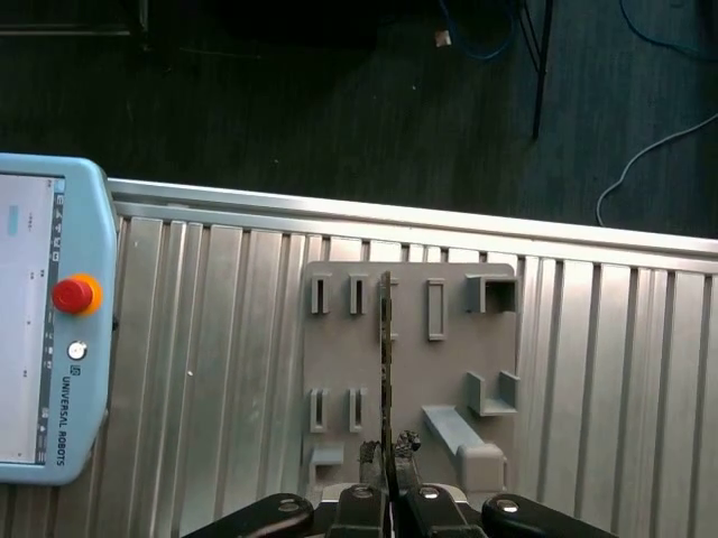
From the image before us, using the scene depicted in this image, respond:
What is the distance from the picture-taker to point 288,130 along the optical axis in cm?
125.3

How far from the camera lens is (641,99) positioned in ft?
4.30

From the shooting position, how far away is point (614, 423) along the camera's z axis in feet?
1.47

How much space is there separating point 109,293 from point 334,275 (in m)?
0.20

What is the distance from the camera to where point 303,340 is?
437 mm

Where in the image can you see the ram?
[385,358]

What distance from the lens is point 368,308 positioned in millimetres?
431

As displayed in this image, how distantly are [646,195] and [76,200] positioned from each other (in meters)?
1.43

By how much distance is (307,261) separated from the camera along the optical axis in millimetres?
440

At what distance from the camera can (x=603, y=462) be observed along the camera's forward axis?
446mm

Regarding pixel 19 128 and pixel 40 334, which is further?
pixel 19 128

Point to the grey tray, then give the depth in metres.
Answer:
(448, 370), 0.436 metres

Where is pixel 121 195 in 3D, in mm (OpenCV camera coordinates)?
(-233, -79, 436)

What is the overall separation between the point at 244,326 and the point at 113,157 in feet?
3.48

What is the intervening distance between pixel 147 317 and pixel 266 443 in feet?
0.56

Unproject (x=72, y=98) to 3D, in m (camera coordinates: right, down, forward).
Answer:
(-0.808, -0.502, 1.246)

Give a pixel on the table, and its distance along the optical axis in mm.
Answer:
[226,370], 435 mm

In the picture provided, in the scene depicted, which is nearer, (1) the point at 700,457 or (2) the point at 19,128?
(1) the point at 700,457

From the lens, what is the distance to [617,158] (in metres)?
1.30

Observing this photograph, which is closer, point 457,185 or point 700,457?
point 700,457
